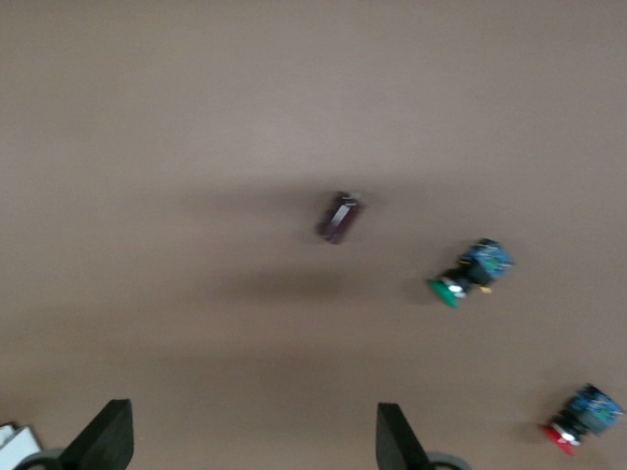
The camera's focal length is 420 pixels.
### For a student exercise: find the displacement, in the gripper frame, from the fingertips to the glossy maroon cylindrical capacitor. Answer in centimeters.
7.4 cm to the right, 8.3 cm up, 27.0 cm forward

